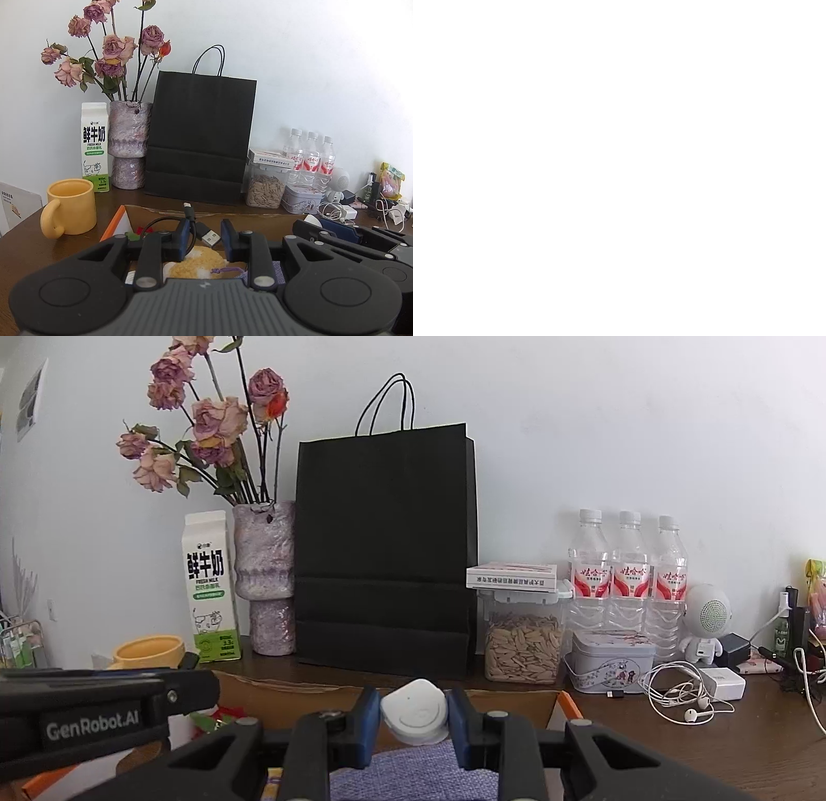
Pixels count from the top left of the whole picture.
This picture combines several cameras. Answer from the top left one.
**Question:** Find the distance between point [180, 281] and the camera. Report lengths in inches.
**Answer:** 2.3 in

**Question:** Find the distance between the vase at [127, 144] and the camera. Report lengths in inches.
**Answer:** 19.2 in

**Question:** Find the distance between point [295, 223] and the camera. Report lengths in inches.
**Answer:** 7.3 in

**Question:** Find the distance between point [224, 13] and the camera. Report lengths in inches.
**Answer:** 19.9 in

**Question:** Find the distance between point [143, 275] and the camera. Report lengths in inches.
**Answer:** 2.4 in

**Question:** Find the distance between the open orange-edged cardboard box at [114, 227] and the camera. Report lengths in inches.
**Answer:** 9.2 in

